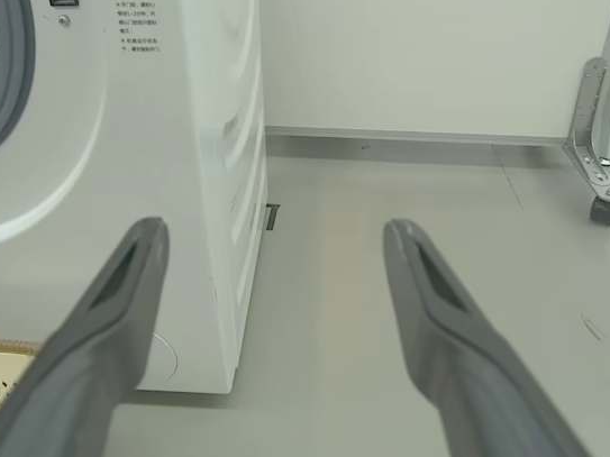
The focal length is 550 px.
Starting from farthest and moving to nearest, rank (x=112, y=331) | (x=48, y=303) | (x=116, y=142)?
(x=48, y=303), (x=116, y=142), (x=112, y=331)

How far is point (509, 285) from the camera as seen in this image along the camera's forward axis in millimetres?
821

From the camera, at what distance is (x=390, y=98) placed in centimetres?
101.8

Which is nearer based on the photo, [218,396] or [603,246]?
[218,396]

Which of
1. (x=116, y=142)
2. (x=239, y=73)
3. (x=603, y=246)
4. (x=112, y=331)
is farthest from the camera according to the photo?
(x=603, y=246)

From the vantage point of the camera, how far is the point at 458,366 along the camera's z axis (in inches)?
3.10

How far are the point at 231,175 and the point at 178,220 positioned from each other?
0.129 meters

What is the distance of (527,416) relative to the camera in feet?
0.232

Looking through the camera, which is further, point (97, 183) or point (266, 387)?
point (266, 387)

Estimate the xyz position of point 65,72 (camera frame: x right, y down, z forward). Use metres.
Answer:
(-0.190, -0.124, 0.413)

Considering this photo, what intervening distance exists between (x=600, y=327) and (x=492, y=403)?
2.561ft

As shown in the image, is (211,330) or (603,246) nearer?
(211,330)

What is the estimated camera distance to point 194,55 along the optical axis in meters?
0.407

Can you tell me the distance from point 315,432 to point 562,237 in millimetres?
542

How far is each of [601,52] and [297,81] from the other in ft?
1.696

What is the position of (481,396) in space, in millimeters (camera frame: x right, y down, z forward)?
(22, 21, 74)

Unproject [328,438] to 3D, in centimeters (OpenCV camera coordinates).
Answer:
(2.4, 22.3, 61.0)

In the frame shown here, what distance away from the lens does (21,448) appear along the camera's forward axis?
6.1 centimetres

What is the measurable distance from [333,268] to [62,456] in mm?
782

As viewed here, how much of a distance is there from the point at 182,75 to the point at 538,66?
2.537 ft

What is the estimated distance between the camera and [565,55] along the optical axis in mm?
953

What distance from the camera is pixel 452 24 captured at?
0.928 meters

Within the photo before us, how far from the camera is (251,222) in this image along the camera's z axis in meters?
0.751
